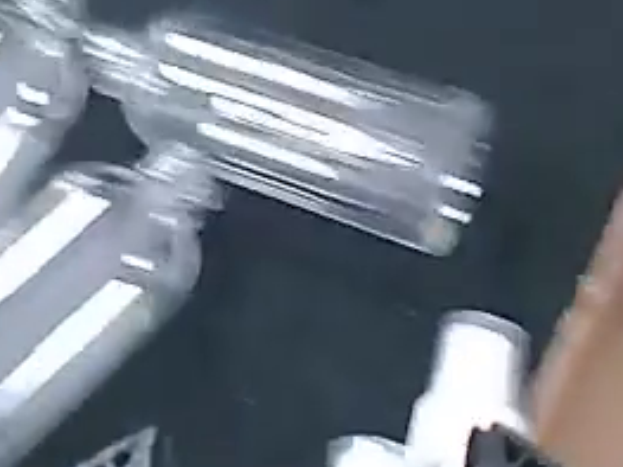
<question>Ranking pixel [548, 261] and pixel [58, 5] by distance from the camera, which comes out farther? Tell me briefly.</question>
<answer>Pixel [58, 5].</answer>
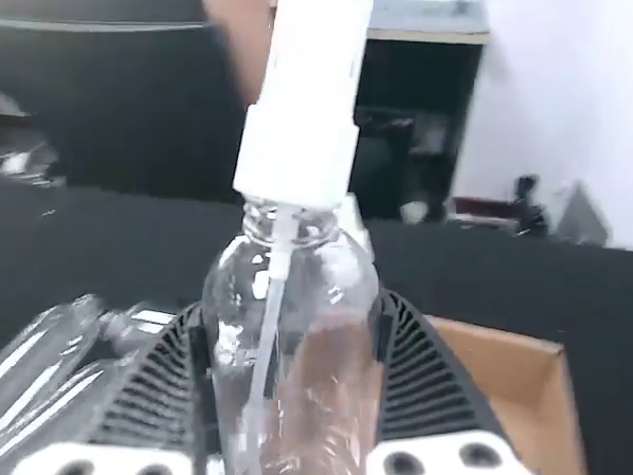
<question>Ranking pixel [512, 386] and pixel [234, 408] by distance from the camera, which comes out farther? Tell me briefly.</question>
<answer>Pixel [512, 386].</answer>
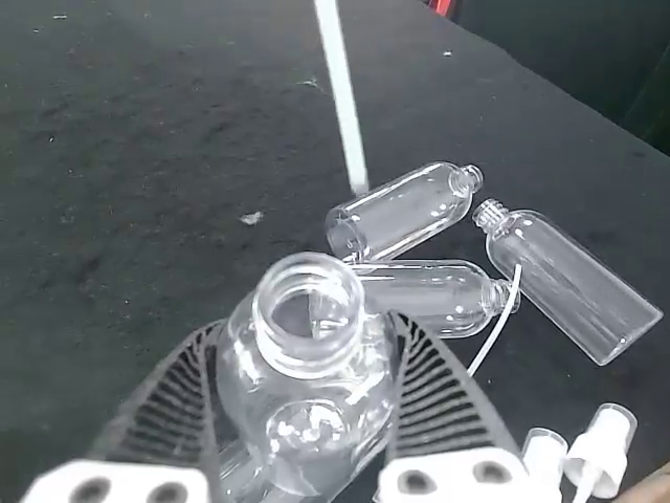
<question>Ranking pixel [384, 169] and pixel [604, 405] by distance from the camera, which comes out farther? Tell me briefly.</question>
<answer>Pixel [384, 169].</answer>
